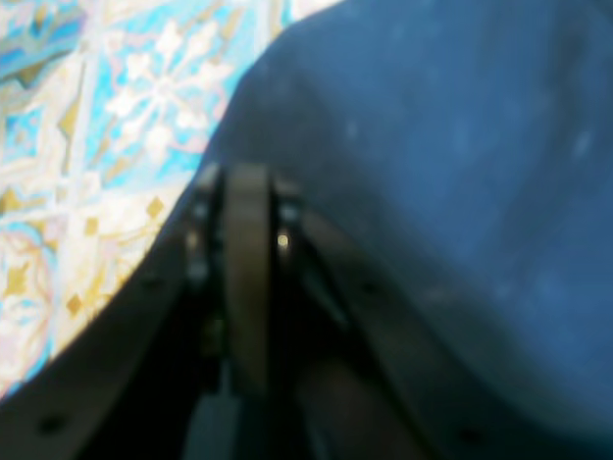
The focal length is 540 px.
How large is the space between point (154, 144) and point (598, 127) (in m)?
0.149

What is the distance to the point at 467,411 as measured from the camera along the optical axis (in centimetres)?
6.1

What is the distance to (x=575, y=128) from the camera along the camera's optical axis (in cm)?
15.3

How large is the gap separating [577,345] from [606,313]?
0.010 metres

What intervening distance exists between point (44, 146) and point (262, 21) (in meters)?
0.114

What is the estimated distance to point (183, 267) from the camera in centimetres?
8.6

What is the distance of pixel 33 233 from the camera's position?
0.223 meters

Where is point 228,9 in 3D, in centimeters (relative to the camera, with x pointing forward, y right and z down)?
(21.0, -3.1, -8.7)

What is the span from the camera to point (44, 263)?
0.709 feet

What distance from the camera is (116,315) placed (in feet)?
0.243

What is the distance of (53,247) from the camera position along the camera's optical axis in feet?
0.710

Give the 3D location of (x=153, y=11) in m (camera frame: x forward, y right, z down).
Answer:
(0.226, -0.066, -0.094)

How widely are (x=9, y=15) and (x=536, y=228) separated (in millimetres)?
272

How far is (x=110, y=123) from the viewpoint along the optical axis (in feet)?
0.724

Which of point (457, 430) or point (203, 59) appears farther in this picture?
point (203, 59)

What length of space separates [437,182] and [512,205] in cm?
2.0

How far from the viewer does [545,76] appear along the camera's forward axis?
154 mm

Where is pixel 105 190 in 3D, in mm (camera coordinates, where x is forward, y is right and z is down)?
(213, -83, -16)
